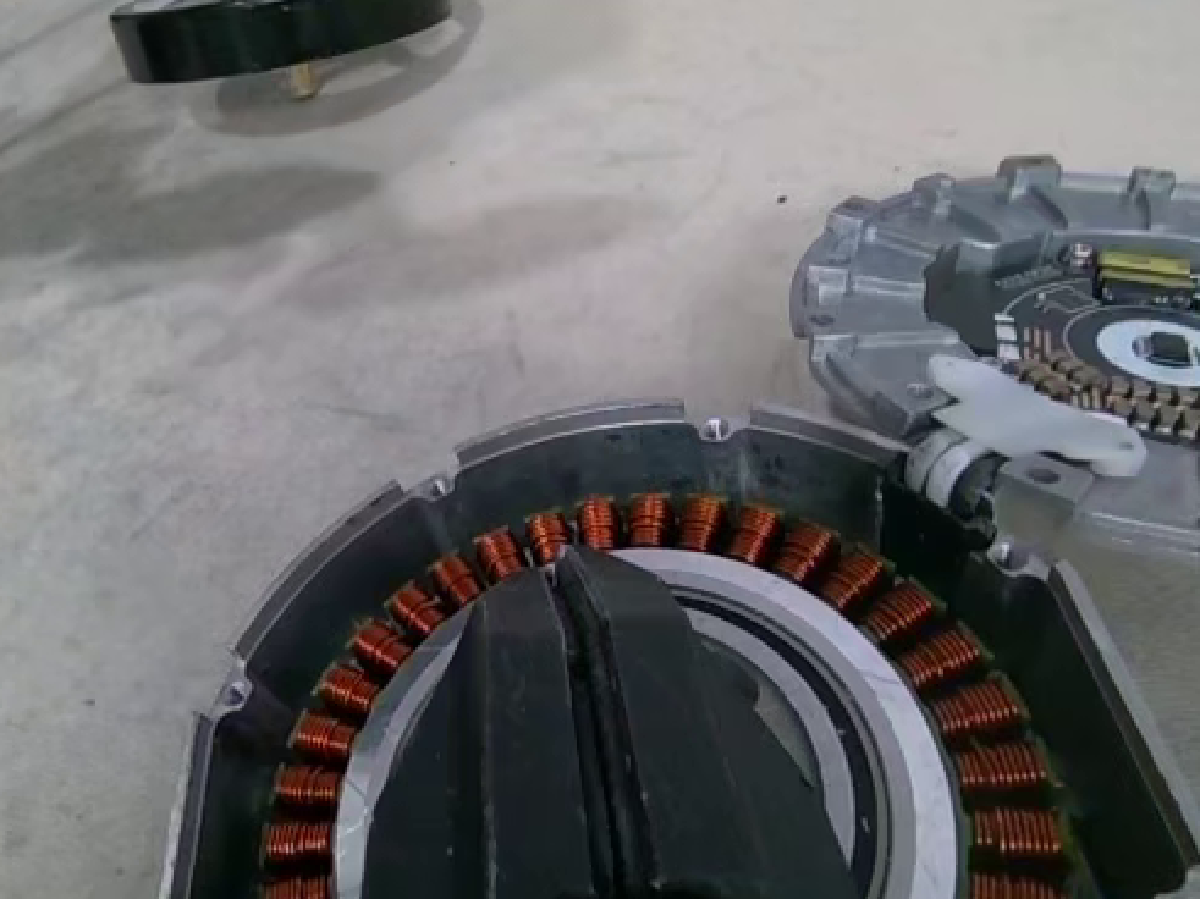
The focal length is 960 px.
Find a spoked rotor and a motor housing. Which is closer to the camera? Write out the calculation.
Spoked rotor: pixel (279, 13), depth ≈ 20.1 cm
Motor housing: pixel (683, 785), depth ≈ 6.3 cm
Comparison: 6.3 < 20.1
Answer: motor housing
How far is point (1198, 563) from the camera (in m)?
0.092
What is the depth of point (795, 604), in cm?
10.3
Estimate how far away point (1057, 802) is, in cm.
8.9
